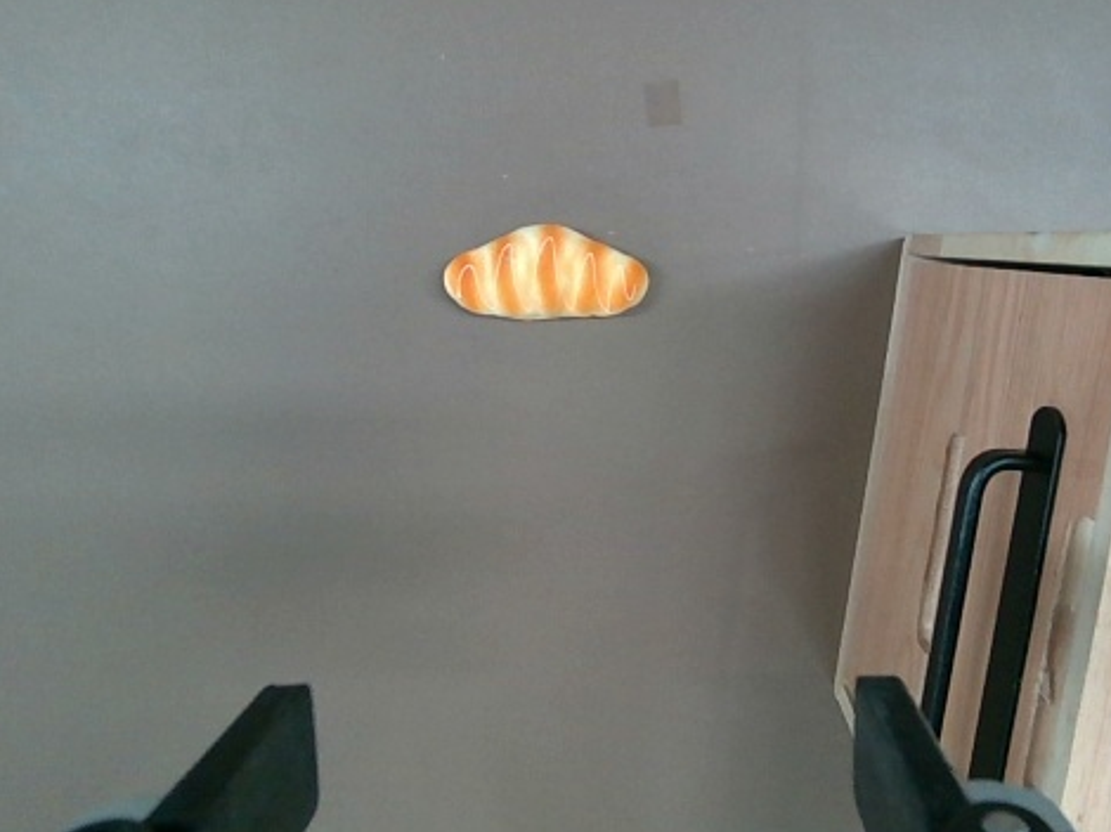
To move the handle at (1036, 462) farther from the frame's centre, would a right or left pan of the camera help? left
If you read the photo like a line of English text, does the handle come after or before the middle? after
